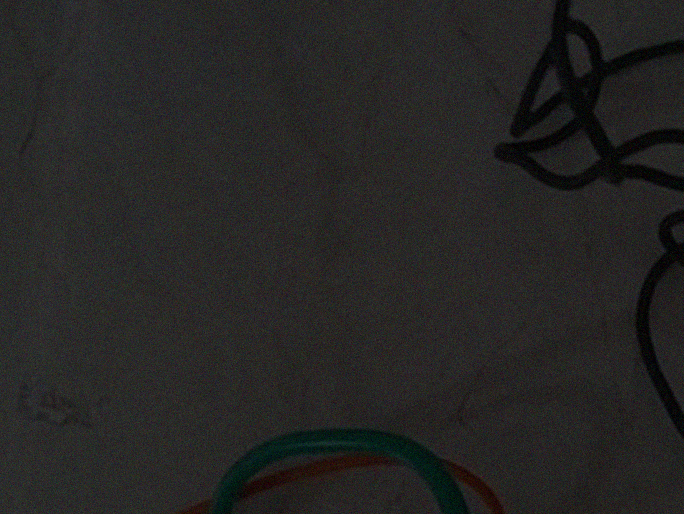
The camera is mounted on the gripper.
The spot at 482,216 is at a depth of 143 mm.
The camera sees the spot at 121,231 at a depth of 152 mm.
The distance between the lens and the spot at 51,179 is 156 mm.
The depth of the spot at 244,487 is 141 mm.
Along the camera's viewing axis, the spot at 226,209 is 150 mm out.
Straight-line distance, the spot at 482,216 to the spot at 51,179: 64 mm.
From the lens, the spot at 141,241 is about 151 mm away.
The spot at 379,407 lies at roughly 141 mm from the camera.
